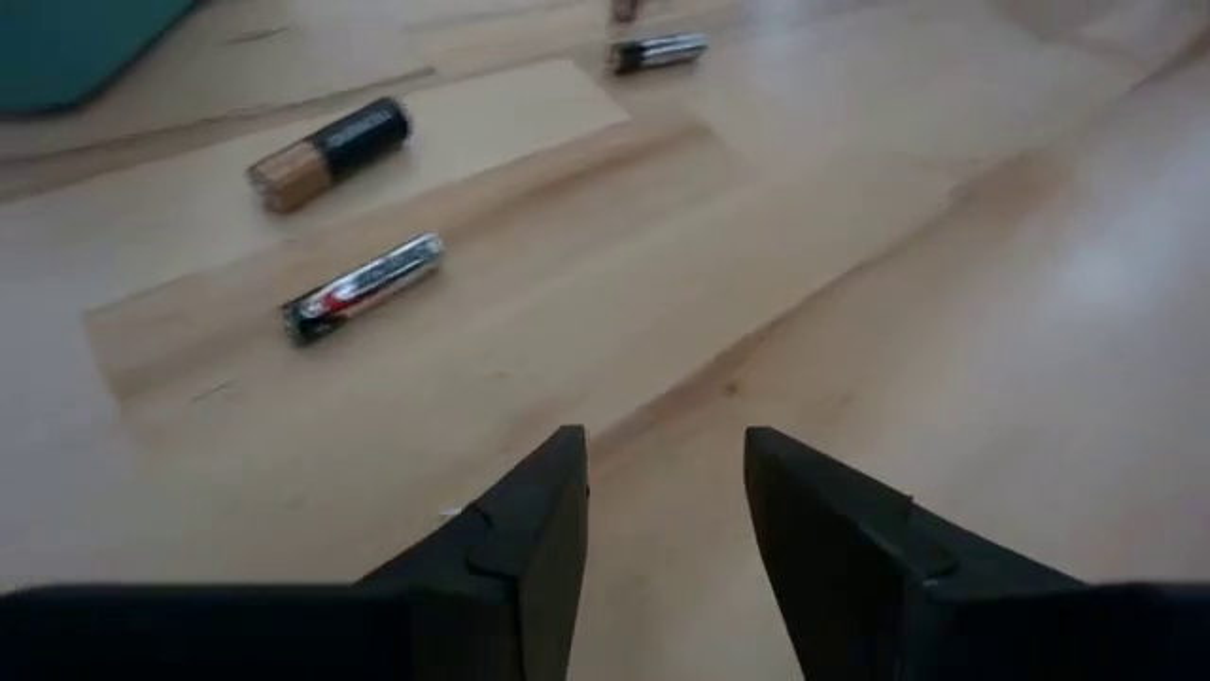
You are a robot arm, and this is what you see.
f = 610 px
Prompt: Let me know the depth of the small battery seen at (636, 55). Give it in millimeters.
Response: 237

Prompt: Please, the length of the black-and-copper battery seen at (295, 173), in millimeters?
Response: 48

